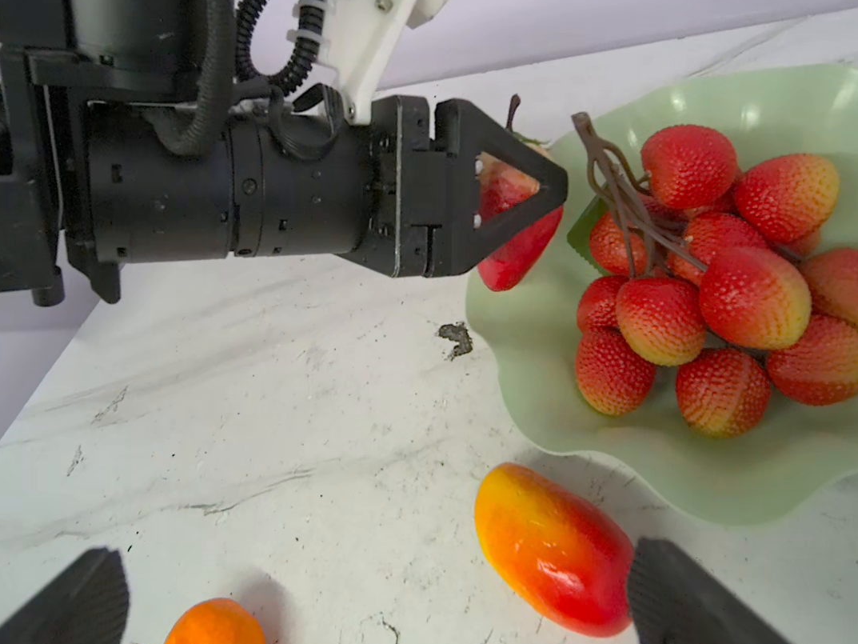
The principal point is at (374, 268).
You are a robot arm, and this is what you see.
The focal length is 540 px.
in camera coordinates (x forward, y left, z up), what is the position of the berries? use cm. [20.9, -14.7, -1.2]
I'm trying to figure out where the mango is compared to the tips of the gripper fingers. Can you give me x, y, z in cm? The axes follow the camera: x forward, y left, z up. [13.1, -7.6, -6.2]
